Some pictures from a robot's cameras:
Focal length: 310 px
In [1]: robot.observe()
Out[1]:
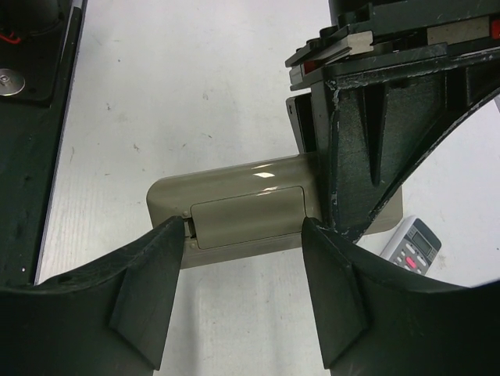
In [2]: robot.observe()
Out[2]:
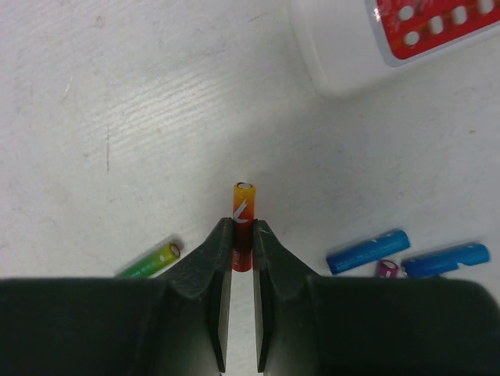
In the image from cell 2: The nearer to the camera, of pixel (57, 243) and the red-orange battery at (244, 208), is the red-orange battery at (244, 208).
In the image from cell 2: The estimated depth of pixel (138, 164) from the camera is 153 mm.
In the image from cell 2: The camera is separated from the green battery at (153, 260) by 159 mm.
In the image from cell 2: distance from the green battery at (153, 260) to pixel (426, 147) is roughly 148 mm
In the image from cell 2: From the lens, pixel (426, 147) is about 150 mm away.
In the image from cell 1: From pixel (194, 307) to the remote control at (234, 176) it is 169 mm.
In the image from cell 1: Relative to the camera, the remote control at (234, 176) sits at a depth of 149 mm.
